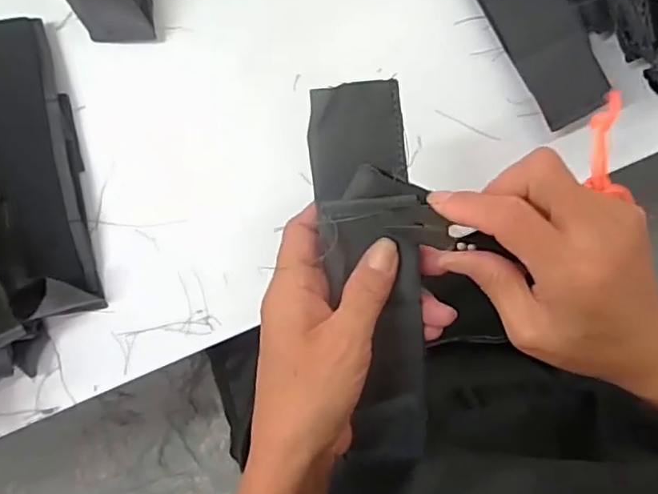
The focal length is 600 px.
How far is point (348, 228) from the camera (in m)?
0.278
